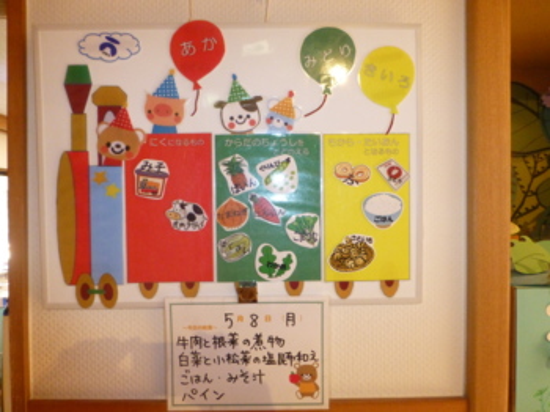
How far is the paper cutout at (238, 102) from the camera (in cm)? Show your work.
Edge pixels: (216, 101), (252, 132)
True size ≈ 8.8 cm
Size in pixels = √((252 − 216)² + (132 − 101)²) = 48 px
Focal length ≈ 400 px
Distance from the camera = focal length × true size / size in pixels = 400 × 8.8 / 48 = 73.3 cm
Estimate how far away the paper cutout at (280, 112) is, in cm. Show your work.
Edge pixels: (288, 90), (288, 133)
True size ≈ 7.9 cm
Size in pixels = 133 − 90 = 43 px
Distance from the camera = focal length × true size / size in pixels = 400 × 7.9 / 43 = 73.5 cm
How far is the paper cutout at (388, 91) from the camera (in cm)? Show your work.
Edge pixels: (392, 46), (385, 133)
True size ≈ 16.5 cm
Size in pixels = √((392 − 385)² + (133 − 46)²) = 87 px
Distance from the camera = focal length × true size / size in pixels = 400 × 16.5 / 87 = 75.9 cm
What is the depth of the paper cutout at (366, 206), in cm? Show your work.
Edge pixels: (366, 134), (366, 280)
True size ≈ 27.7 cm
Size in pixels = 280 − 134 = 146 px
Distance from the camera = focal length × true size / size in pixels = 400 × 27.7 / 146 = 75.9 cm
